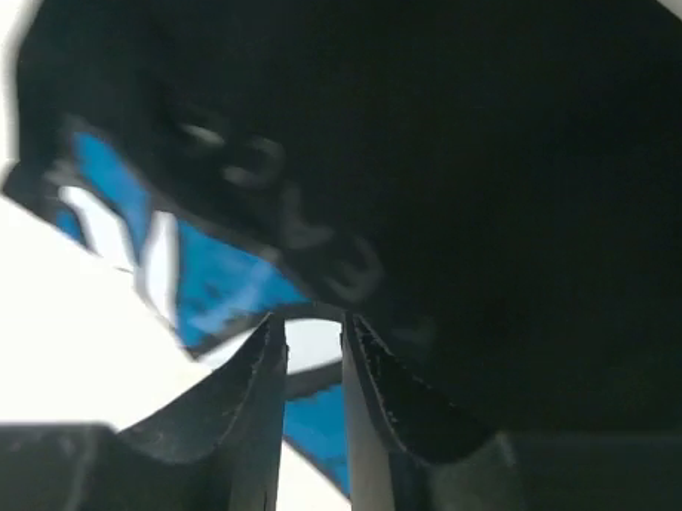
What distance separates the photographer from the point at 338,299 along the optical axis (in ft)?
0.70

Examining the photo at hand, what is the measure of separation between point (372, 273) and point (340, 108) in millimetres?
57

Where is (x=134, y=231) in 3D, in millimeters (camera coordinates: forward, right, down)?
(246, -89, -10)

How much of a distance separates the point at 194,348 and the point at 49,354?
0.865ft

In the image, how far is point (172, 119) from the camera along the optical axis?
21.0cm

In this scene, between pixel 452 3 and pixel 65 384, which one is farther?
pixel 65 384

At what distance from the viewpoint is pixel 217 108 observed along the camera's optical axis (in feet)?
0.66

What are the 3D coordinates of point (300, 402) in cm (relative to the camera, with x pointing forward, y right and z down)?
(23.0, -1.6, 5.9)

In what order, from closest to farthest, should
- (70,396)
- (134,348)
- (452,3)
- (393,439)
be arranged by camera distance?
(393,439)
(452,3)
(134,348)
(70,396)

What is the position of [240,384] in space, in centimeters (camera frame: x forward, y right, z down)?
(9.5, -1.7, 2.1)

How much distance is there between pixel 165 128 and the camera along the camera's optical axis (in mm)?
212

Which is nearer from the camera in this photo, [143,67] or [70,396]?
[143,67]

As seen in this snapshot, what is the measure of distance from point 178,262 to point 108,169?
4.8cm

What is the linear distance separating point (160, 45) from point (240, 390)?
0.15m

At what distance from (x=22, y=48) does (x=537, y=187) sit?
212 mm

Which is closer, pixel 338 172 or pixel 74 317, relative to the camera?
pixel 338 172

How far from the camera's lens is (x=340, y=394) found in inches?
8.73

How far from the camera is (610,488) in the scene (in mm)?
32

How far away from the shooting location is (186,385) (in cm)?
37.4

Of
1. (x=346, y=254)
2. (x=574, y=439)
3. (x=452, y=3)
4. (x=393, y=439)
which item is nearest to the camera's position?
(x=574, y=439)

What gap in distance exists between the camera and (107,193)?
24.3cm

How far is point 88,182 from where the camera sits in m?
0.24
